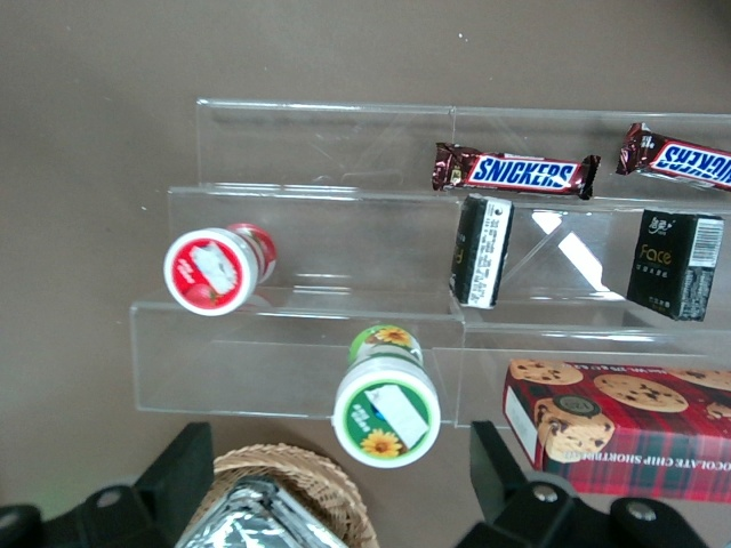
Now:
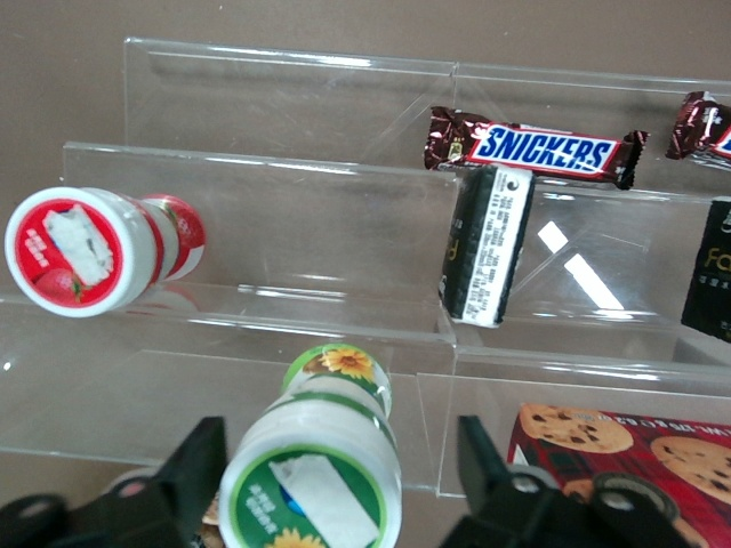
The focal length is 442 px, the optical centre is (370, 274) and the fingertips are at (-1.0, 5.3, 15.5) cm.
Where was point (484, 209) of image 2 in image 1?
[480, 229]
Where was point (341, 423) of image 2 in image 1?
[402, 367]
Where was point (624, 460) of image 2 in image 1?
[574, 388]
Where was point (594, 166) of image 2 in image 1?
[561, 183]
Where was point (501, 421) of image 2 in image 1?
[497, 375]
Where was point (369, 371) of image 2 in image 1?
[408, 341]
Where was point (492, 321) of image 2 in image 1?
[489, 304]
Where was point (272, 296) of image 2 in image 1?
[326, 293]
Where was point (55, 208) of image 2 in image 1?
[197, 244]
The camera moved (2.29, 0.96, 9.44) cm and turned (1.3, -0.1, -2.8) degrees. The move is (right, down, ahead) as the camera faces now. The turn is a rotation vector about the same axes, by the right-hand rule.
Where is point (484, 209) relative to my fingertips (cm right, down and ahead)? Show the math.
Match in image 1: (480, 229)
Lens distortion: small
With the camera's turn undone = (480, 229) rotated by (-1.3, 0.1, 2.8) degrees = (482, 245)
Disparity in y = 245 − 209 = 36 px
Pixels from centre = 245 − 274 = -29 px
Depth = (focal length × move down − pixels from centre × move ahead) / disparity = (442 × 0.96 − (-29) × 9.44) / 36 = (424.32 − (-273.76)) / 36 = 698.08 / 36 = 19.4 cm
Right of the camera = (x − centre x) × depth / focal length = (484 − 370) × 19.4 / 442 = 5.0 cm
Down from the camera = (y − centre y) × depth / focal length = (209 − 274) × 19.4 / 442 = -2.9 cm
Offset = (right, down, depth) − fingertips = (5.0, -2.9, 19.4) − (-1.0, 5.3, 15.5) = (6.0, -8.2, 3.9) cm
Between the fingers? no
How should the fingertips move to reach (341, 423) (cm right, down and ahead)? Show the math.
Match in image 1: (402, 367)
Lens distortion: small
With the camera's turn undone = (402, 367) rotated by (-1.3, 0.1, 2.8) degrees = (398, 379)
Disparity in x = 398 − 341 = 57 px
Pixels from centre = 398 − 370 = 28 px
Depth = (focal length × move right − pixels from centre × move ahead) / disparity = (442 × 2.29 − 28 × 9.44) / 57 = (1012.18 − 264.32) / 57 = 747.86 / 57 = 13.1 cm
Right of the camera = (x − centre x) × depth / focal length = (341 − 370) × 13.1 / 442 = -0.9 cm
Down from the camera = (y − centre y) × depth / focal length = (423 − 274) × 13.1 / 442 = 4.4 cm
Offset = (right, down, depth) − fingertips = (-0.9, 4.4, 13.1) − (-1.0, 5.3, 15.5) = (0.1, -0.9, -2.4) cm
Between the fingers? maybe
